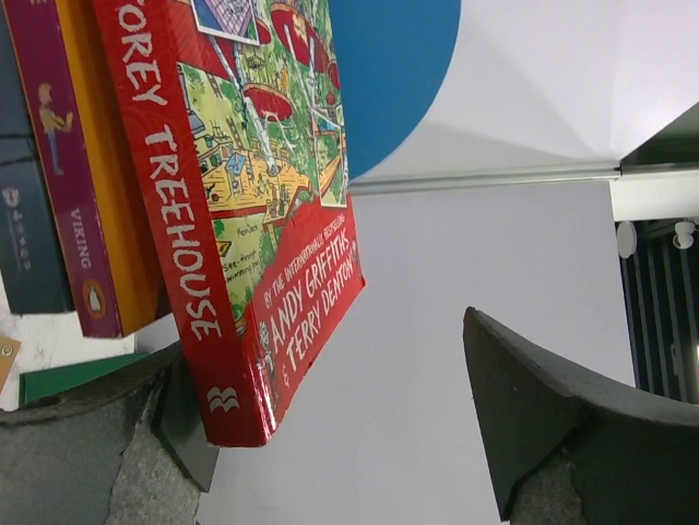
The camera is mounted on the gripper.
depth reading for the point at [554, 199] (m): 0.824
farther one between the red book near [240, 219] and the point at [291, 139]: point at [291, 139]
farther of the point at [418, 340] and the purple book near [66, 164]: point at [418, 340]
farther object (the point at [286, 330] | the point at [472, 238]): point at [472, 238]
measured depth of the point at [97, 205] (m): 0.095
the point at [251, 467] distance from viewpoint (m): 0.832
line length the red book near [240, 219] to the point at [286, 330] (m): 0.034
